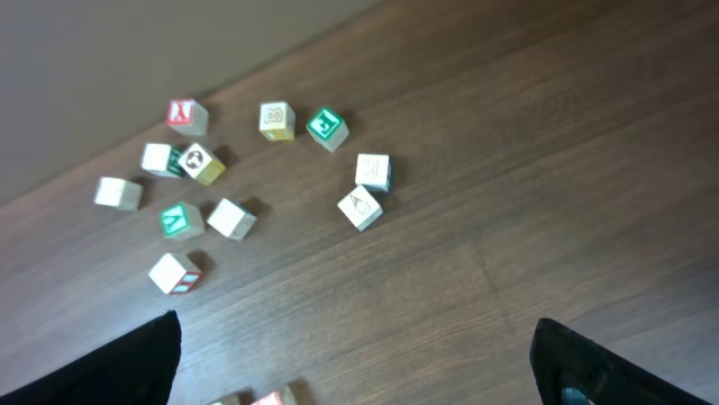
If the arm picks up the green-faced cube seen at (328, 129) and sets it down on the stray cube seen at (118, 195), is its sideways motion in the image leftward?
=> Yes
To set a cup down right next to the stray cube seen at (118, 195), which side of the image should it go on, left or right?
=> Left
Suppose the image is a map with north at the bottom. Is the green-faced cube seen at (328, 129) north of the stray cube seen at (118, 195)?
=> No
